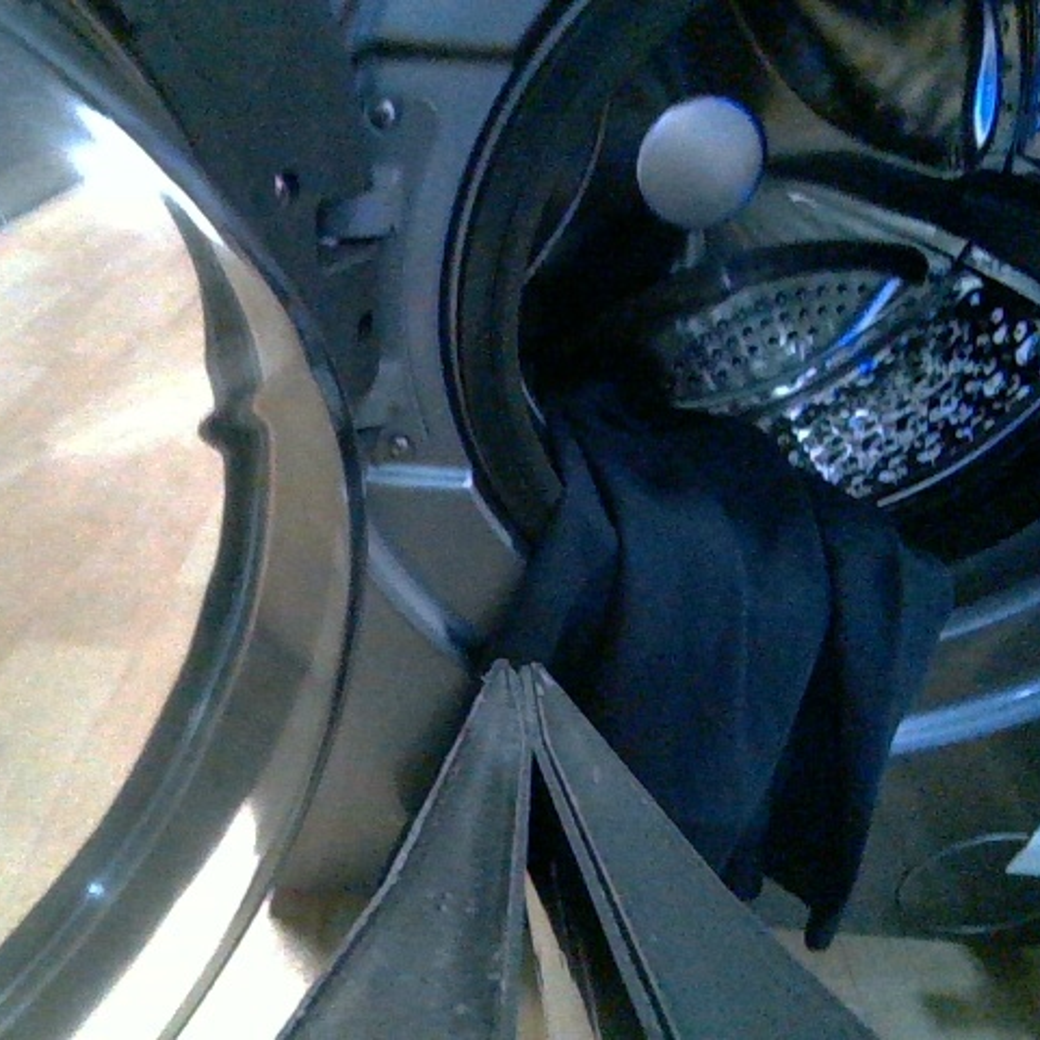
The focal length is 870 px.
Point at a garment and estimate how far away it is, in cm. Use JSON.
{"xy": [716, 629], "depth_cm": 45.9}
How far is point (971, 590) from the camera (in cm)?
47.4
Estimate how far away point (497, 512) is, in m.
0.45
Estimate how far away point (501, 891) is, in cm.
6.6
